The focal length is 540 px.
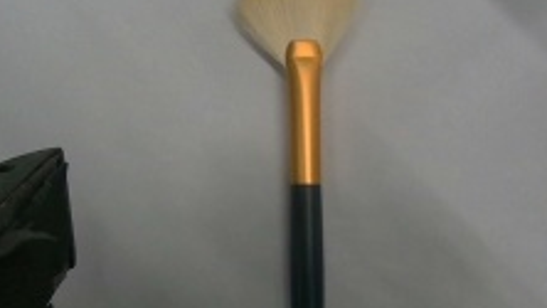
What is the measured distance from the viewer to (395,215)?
0.444 feet

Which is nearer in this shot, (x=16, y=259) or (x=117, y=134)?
(x=16, y=259)

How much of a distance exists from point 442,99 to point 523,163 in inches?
1.03

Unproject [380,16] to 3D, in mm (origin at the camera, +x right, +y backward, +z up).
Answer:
(28, -141, 36)

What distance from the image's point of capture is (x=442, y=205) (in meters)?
0.14

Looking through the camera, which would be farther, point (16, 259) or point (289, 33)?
point (289, 33)

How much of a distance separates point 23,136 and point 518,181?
12.6 cm

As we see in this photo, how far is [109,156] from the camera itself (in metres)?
0.13

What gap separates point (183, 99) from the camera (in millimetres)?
136

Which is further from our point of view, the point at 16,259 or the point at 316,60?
the point at 316,60

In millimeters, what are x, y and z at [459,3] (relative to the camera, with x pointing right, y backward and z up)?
(49, -142, 40)

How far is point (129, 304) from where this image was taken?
5.15 inches

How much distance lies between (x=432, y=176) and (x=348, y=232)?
26mm

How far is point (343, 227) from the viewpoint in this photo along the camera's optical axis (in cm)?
13.5

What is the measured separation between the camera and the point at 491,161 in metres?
0.14

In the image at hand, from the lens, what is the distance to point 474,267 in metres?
0.14

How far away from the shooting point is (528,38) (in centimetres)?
14.2

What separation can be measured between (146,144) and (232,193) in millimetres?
25

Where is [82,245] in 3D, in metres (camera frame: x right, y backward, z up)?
(-0.047, -0.132, -0.023)

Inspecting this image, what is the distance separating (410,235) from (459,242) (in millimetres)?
13

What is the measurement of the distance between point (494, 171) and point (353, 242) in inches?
1.59
